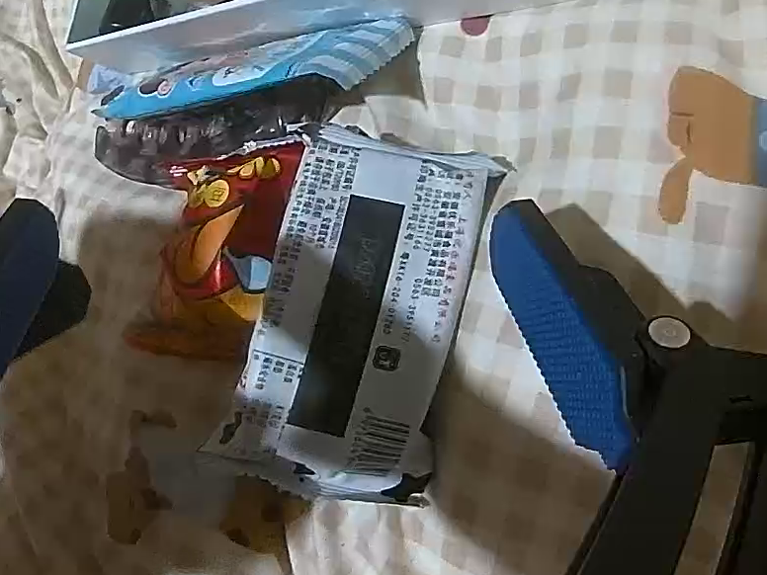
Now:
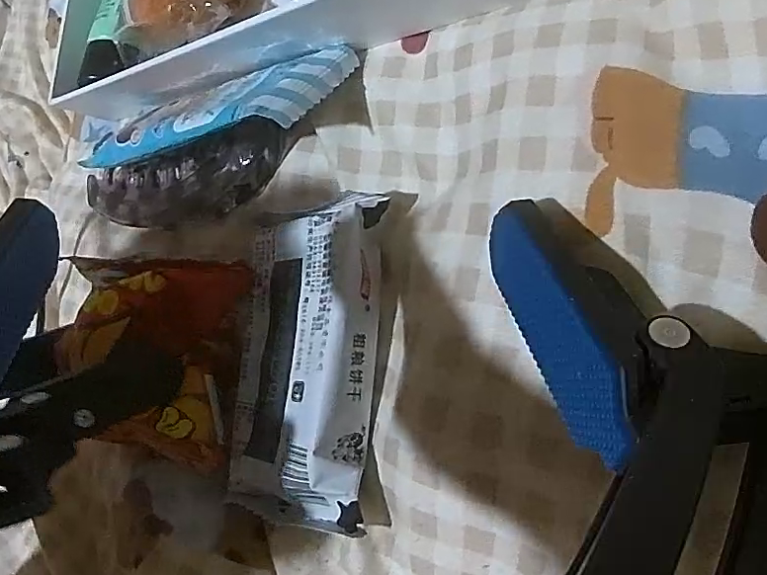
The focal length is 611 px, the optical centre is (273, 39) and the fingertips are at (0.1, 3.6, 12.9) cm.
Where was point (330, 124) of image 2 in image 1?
[381, 95]
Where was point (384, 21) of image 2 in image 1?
[448, 0]
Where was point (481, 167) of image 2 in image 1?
[551, 153]
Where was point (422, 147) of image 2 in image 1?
[481, 128]
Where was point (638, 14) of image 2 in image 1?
[711, 21]
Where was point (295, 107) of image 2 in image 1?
[356, 70]
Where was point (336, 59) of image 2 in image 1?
[395, 30]
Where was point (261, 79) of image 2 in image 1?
[313, 41]
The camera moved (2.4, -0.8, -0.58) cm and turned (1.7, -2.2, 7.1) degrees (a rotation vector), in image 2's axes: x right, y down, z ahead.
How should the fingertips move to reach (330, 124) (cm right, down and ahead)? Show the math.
Match in image 1: (381, 95)
Lens distortion: small
Corrected for the turn = (381, 95) rotated by (-1.7, 2.2, -7.1) degrees = (413, 98)
Shift in x = 413 - 330 = 83 px
Pixels from centre = 413 - 273 = 140 px
Depth = (focal length * move right - pixels from centre * move ahead) / shift = (611 * 2.4 - 140 * (-0.58)) / 83 = (1466.4 - (-81.2)) / 83 = 1547.6 / 83 = 18.6 cm
Right of the camera = (x - centre x) * depth / focal length = (330 - 273) * 18.6 / 611 = 1.7 cm
Down from the camera = (y - centre y) * depth / focal length = (124 - 39) * 18.6 / 611 = 2.6 cm
Offset = (right, down, depth) - fingertips = (1.7, 2.6, 18.6) - (0.1, 3.6, 12.9) = (1.6, -1.0, 5.7) cm
Is that point where the fingertips would close? no
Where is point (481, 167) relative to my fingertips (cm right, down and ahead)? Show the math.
Match in image 1: (551, 153)
Lens distortion: too large to triangulate
Depth ~ 13.2 cm
Right of the camera ~ 4.8 cm
Down from the camera ~ 2.9 cm
Offset = (right, down, depth) - fingertips = (4.8, 2.9, 13.2) - (0.1, 3.6, 12.9) = (4.7, -0.7, 0.3) cm
Is that point where the fingertips would close? maybe
